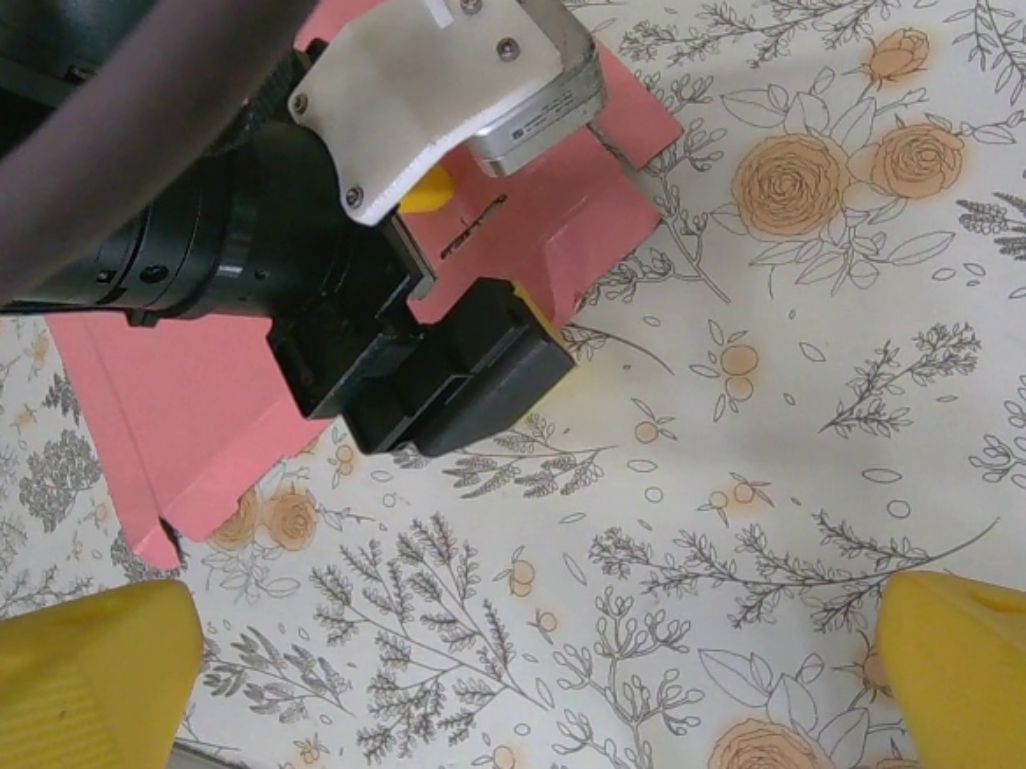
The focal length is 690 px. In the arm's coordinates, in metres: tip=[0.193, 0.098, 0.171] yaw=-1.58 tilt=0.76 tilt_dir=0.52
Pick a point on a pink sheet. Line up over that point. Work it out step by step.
Pink sheet: pixel (158, 401)
Spot straight below the gripper: (734, 529)
Offset right in the image ≈ -0.296 m
Offset up in the image ≈ 0.062 m
Image right, in the arm's axes = (cos(yaw), sin(yaw)) = (cos(-1.58), sin(-1.58)) = (-0.009, -1.000)
Image up, in the arm's axes = (-sin(yaw), cos(yaw)) = (1.000, -0.009)
Move = offset right × image right + offset up × image up = -0.296 × (-0.009, -1.000) + 0.062 × (1.000, -0.009) = (0.065, 0.295) m
Goal = tip + move = (0.193, 0.098) + (0.065, 0.295) = (0.258, 0.393) m
Distance to move = √(0.065² + 0.295²) = 0.302 m
Lined up before moving (within 0.02 m)? 0.302 ≥ 0.02, so no
